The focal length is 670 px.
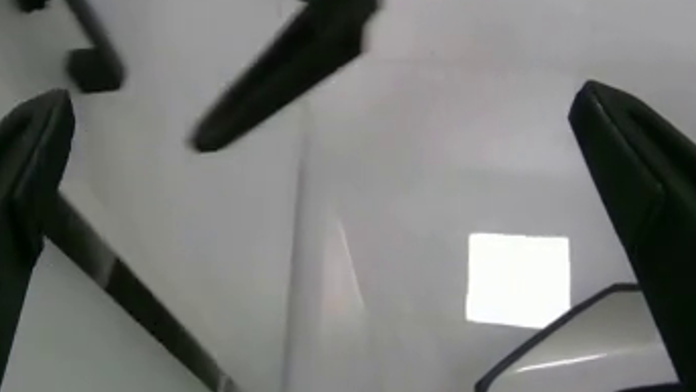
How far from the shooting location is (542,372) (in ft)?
1.856

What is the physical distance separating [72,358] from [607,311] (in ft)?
1.397

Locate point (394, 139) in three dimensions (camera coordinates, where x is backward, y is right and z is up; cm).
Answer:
(-96.9, 6.5, 8.3)

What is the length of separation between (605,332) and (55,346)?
42.7 centimetres

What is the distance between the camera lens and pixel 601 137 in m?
0.122

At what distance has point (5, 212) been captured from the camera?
0.302ft

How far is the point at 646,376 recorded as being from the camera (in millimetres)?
555

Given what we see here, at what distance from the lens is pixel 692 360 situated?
0.101 meters

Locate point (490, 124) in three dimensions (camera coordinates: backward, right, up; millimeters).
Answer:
(-985, 203, 104)

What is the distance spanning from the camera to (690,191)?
4.09 inches

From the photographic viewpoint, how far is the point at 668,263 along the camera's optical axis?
10.5cm

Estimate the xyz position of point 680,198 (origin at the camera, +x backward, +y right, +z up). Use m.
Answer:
(-0.103, 0.048, 0.000)

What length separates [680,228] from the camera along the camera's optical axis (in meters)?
0.102

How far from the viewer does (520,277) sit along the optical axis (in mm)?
895
